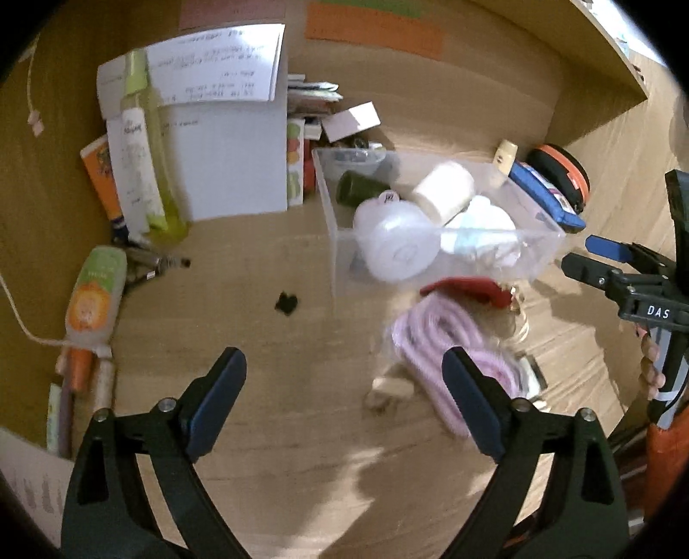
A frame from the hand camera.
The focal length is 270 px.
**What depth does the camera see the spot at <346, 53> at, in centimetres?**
27.0

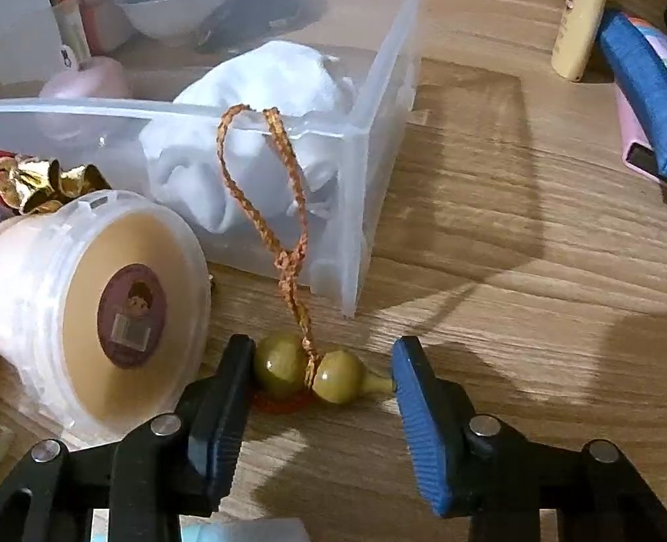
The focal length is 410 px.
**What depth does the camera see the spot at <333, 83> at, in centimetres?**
14.4

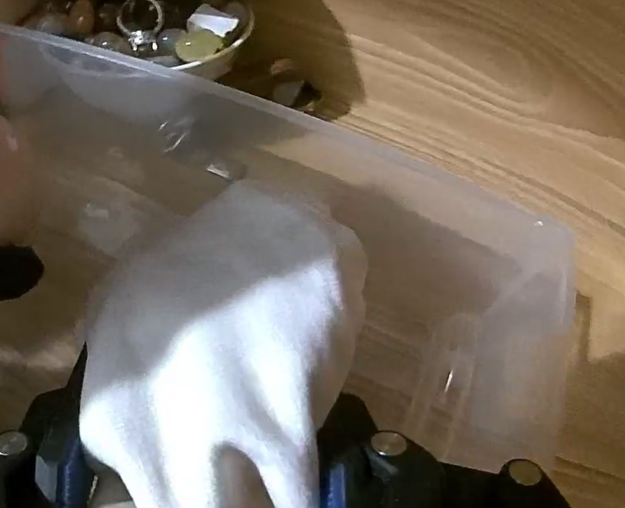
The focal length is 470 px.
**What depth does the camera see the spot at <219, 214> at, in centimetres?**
10.2

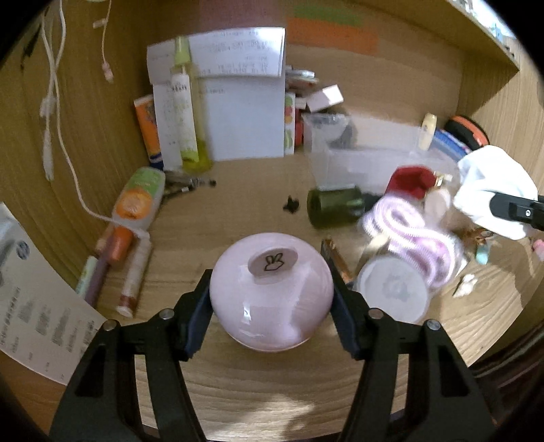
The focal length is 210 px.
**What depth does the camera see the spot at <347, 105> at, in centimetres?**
40.2

